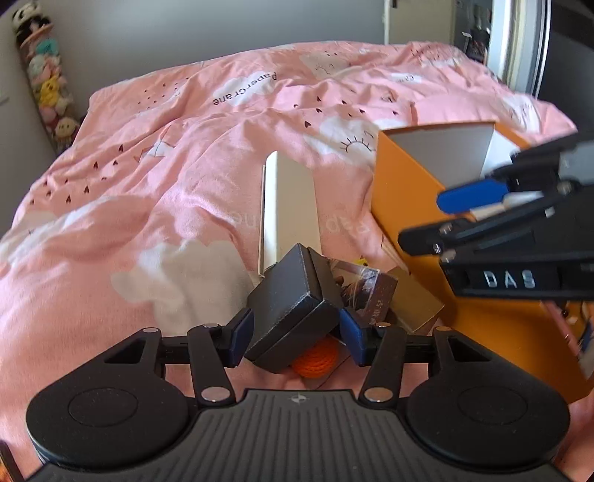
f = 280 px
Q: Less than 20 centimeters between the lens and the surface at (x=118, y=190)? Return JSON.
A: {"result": false}
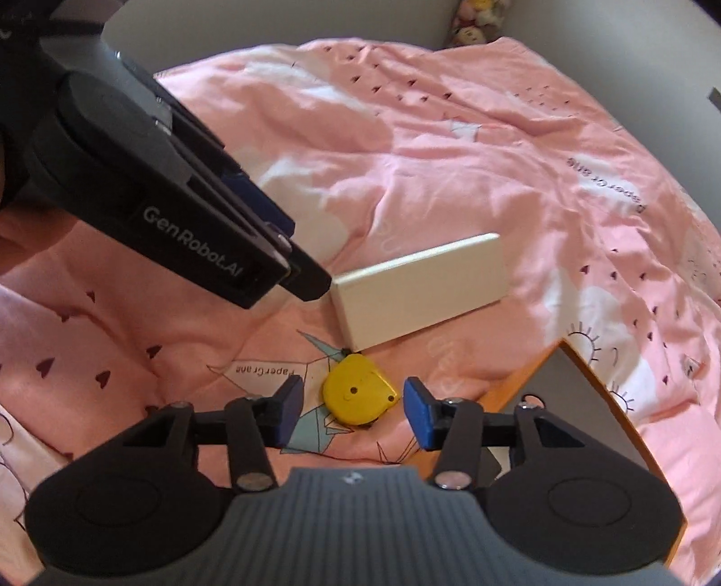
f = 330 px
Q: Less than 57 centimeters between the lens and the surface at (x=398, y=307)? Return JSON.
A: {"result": true}
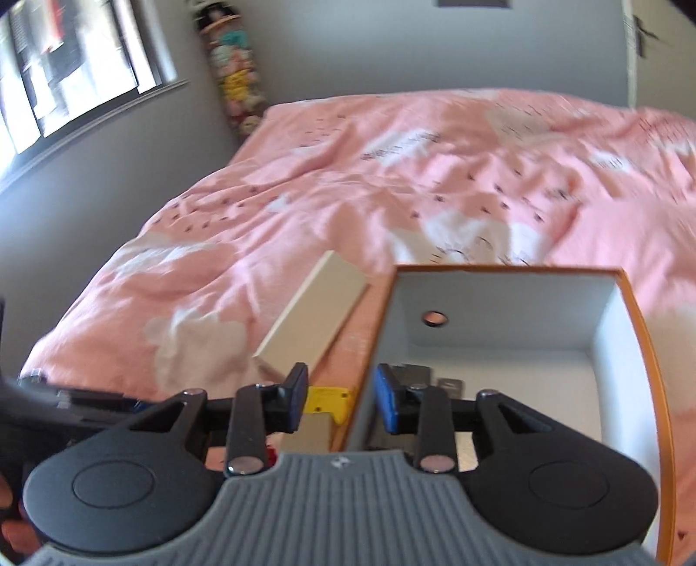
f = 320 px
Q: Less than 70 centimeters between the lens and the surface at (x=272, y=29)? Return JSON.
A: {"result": false}
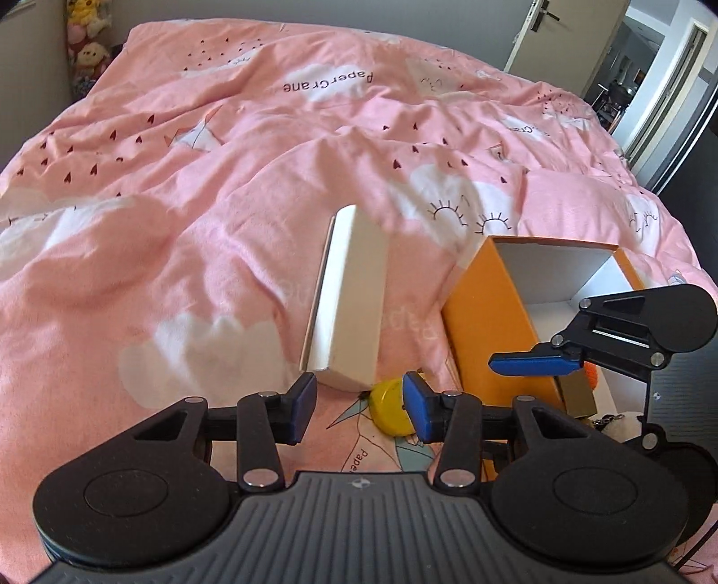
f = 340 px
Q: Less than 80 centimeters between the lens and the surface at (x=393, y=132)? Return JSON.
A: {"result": true}
